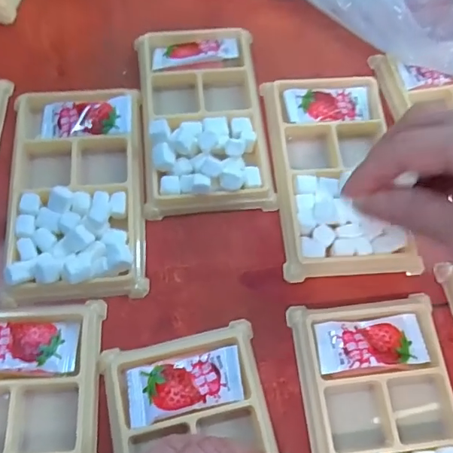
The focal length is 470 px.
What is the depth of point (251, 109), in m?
0.288
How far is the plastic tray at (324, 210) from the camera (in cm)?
29.2
